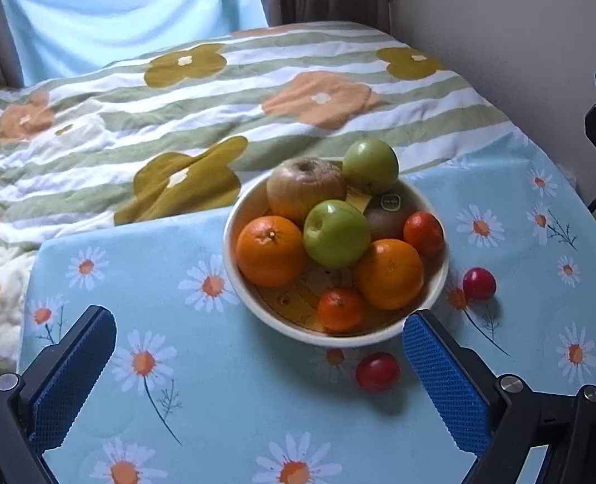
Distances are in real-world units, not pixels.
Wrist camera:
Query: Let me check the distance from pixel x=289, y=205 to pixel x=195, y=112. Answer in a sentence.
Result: The distance is about 62 centimetres.
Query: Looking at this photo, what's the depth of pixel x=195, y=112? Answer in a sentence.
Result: That's 78 centimetres.
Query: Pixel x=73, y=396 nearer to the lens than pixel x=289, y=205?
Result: Yes
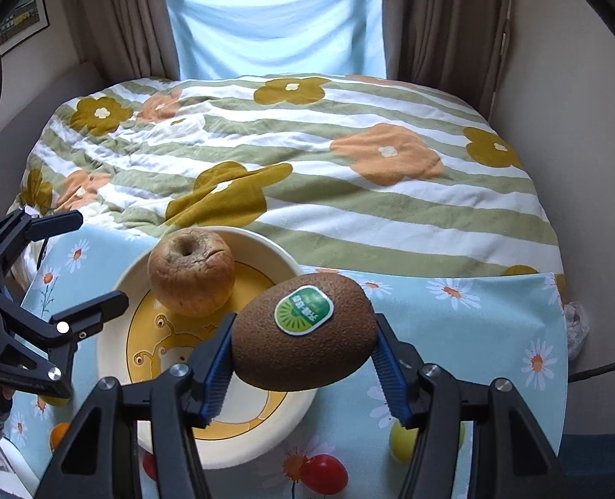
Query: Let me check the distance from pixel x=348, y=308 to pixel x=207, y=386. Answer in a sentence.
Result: The distance is about 6 centimetres.
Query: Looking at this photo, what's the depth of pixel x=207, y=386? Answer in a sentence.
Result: That's 7 centimetres.
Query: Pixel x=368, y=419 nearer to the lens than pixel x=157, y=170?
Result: Yes
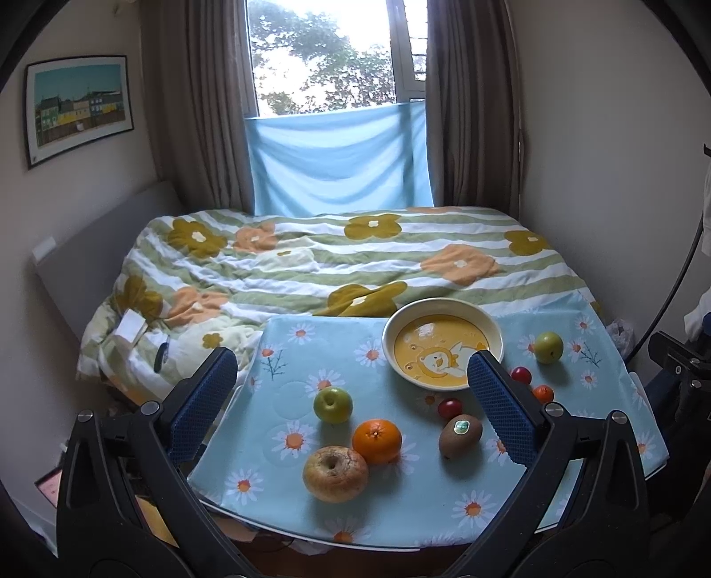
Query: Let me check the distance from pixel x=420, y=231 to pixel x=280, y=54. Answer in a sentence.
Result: The distance is about 136 centimetres.
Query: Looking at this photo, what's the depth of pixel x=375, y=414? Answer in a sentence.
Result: That's 35 centimetres.
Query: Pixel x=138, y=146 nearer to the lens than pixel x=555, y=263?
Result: No
